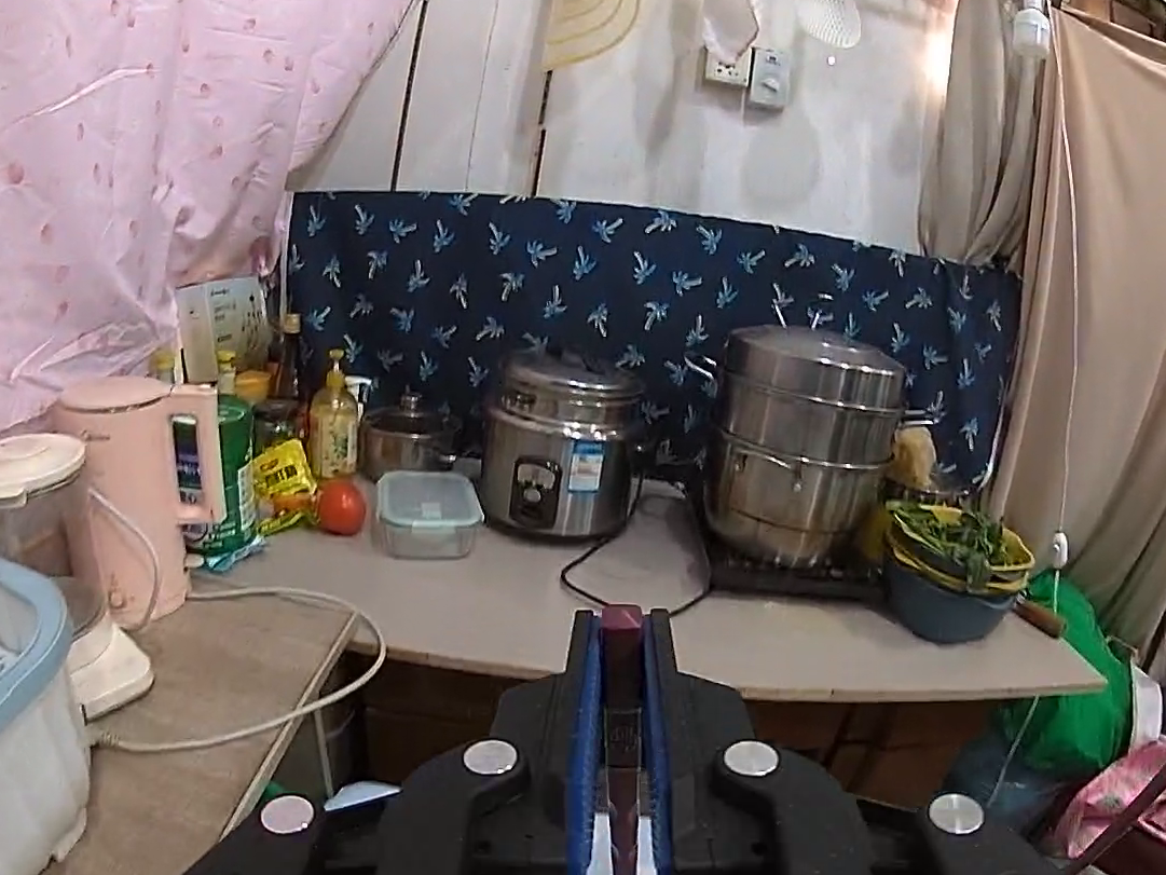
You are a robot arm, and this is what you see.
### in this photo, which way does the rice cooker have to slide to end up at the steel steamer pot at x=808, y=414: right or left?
right

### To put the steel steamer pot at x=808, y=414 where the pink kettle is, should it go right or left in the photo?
left

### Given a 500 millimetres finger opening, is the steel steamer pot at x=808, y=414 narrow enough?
yes

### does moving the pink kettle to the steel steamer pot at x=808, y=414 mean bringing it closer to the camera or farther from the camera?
farther

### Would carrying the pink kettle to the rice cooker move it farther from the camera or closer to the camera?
farther

